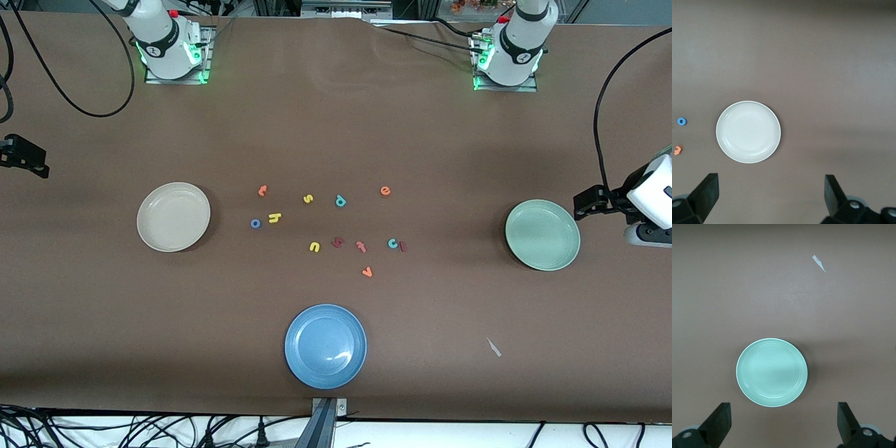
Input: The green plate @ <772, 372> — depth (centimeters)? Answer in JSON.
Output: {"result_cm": 52.0}
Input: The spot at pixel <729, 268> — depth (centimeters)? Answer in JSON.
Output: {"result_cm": 50.7}
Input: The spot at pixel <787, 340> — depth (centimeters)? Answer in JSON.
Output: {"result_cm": 51.5}
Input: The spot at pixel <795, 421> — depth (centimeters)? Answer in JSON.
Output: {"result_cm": 53.7}
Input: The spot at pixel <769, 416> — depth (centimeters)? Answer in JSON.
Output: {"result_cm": 54.1}
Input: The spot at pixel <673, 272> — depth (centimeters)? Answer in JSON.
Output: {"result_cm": 52.0}
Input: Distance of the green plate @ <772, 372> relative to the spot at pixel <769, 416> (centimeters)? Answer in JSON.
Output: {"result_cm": 14.0}
